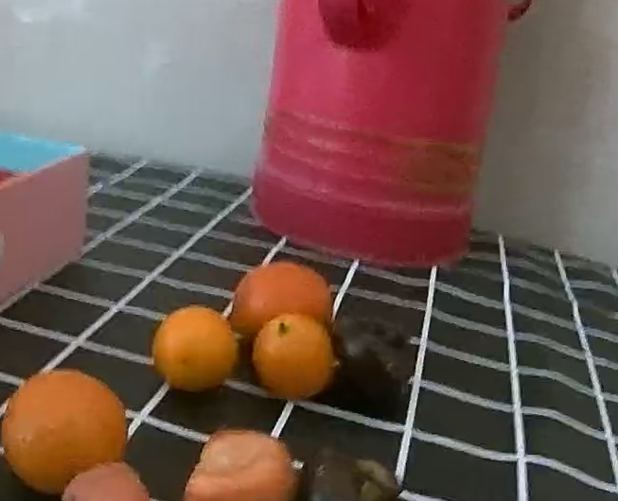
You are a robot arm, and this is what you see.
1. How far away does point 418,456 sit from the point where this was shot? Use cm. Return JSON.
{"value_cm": 25.1}
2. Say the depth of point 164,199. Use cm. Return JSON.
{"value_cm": 47.4}
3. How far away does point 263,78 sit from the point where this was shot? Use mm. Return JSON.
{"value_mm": 559}
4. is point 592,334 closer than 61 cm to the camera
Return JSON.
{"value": true}
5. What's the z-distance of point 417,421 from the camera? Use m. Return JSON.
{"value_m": 0.273}
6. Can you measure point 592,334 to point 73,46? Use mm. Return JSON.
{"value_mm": 470}
